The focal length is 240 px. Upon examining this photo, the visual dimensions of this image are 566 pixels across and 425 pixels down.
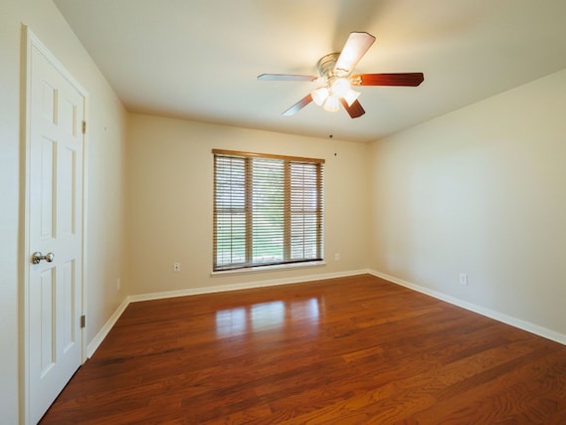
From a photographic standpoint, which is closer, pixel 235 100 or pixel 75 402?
pixel 75 402

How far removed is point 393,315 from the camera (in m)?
2.67

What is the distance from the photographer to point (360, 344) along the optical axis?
2082 mm

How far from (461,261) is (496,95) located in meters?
1.93

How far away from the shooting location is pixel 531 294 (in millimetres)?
2241

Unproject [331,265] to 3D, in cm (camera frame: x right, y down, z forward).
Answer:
(87, 93, 416)

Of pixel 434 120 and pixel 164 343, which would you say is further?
pixel 434 120

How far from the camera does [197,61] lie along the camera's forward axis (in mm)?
2042

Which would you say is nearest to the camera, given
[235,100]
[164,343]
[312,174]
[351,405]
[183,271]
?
[351,405]

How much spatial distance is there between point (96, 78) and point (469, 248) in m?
4.24

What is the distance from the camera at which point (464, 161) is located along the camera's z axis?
9.25 ft

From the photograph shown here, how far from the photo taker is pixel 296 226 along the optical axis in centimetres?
399

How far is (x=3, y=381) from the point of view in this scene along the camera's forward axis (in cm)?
114

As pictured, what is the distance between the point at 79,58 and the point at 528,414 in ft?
12.4

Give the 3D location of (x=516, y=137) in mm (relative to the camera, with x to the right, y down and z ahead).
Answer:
(2415, -769, 2340)

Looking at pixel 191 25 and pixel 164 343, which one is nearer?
pixel 191 25

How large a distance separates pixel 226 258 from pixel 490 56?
11.9 feet

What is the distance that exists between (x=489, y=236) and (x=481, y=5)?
87.5 inches

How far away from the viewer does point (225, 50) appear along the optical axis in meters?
1.90

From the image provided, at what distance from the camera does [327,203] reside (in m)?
4.13

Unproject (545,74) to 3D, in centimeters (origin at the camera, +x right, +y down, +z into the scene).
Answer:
(244, -128, 209)

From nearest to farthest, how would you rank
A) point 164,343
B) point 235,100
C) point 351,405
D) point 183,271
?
point 351,405
point 164,343
point 235,100
point 183,271

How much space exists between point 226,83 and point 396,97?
1831 mm
